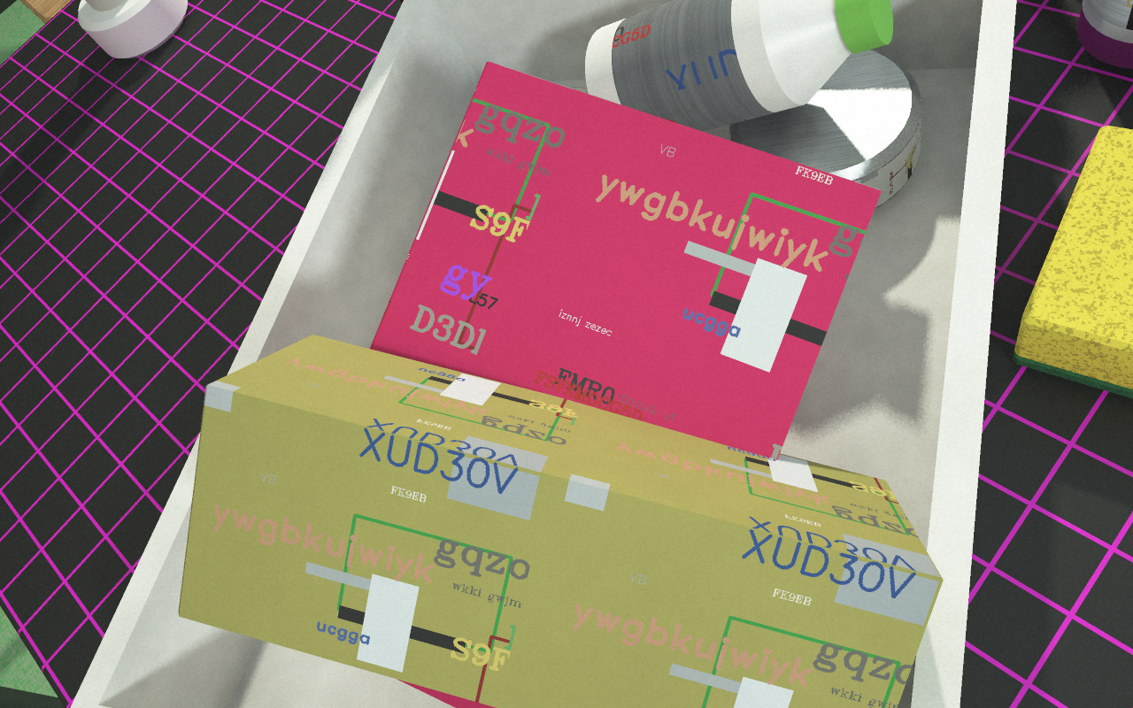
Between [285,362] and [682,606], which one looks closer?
[682,606]

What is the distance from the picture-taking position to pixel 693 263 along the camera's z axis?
0.30m

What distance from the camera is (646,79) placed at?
0.39 metres

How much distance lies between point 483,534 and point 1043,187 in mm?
305

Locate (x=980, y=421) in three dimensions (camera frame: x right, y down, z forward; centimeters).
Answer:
(13.0, 2.1, 27.9)

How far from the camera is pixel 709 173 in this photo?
0.30 meters

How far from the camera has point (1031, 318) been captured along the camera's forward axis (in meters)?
0.33

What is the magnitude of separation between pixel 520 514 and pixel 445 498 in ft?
0.07

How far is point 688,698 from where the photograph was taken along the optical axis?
245mm

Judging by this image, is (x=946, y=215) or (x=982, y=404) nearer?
(x=982, y=404)

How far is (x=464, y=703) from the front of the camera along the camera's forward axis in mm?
298

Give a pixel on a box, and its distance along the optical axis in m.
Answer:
(540, 545), 0.241 m

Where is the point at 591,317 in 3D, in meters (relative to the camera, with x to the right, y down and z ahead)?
(0.009, -0.013, 0.305)

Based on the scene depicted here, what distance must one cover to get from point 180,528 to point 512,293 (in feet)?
0.56

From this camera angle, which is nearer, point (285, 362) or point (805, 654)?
point (805, 654)

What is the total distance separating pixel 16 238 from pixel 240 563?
1.591ft

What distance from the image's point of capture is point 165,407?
49.6cm

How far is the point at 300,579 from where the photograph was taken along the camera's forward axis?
0.831 feet
